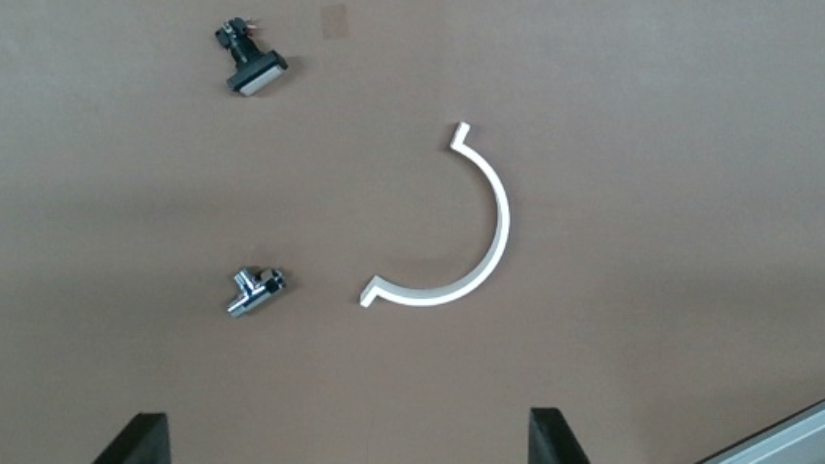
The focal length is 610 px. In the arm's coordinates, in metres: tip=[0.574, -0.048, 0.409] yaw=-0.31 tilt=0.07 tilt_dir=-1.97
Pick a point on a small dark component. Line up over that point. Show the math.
Small dark component: pixel (257, 68)
Spot straight below the gripper: (382, 189)
Offset right in the image ≈ -0.106 m
Offset up in the image ≈ 0.114 m
Image right, in the arm's axes = (cos(yaw), sin(yaw)) = (cos(-0.31), sin(-0.31)) = (0.952, -0.305)
Image up, in the arm's axes = (-sin(yaw), cos(yaw)) = (0.305, 0.952)
Move = offset right × image right + offset up × image up = -0.106 × (0.952, -0.305) + 0.114 × (0.305, 0.952) = (-0.066, 0.141) m
New position = tip + move = (0.574, -0.048) + (-0.066, 0.141) = (0.508, 0.093) m
Length of the move = √((-0.066)² + 0.141²) = 0.156 m
Lined up before moving (within 0.02 m)? 0.156 ≥ 0.02, so no
